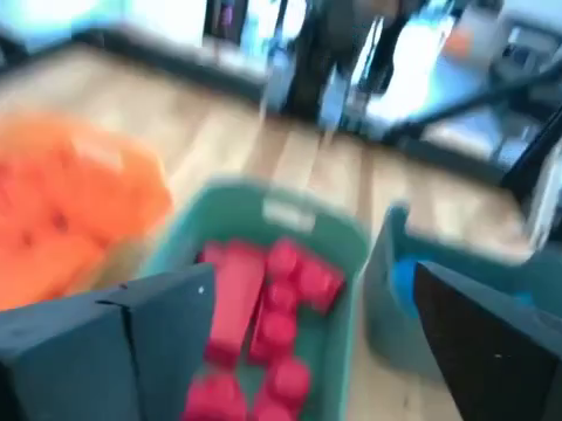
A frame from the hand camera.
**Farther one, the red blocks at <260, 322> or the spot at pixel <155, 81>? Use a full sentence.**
Of the two, the red blocks at <260, 322> and the spot at pixel <155, 81>, the farther is the spot at pixel <155, 81>.

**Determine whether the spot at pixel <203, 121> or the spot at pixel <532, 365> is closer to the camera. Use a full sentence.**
Between the spot at pixel <532, 365> and the spot at pixel <203, 121>, the nearer to the camera turns out to be the spot at pixel <532, 365>.

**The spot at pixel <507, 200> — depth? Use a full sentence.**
From where the picture was taken, the spot at pixel <507, 200> is about 58.9 cm away.

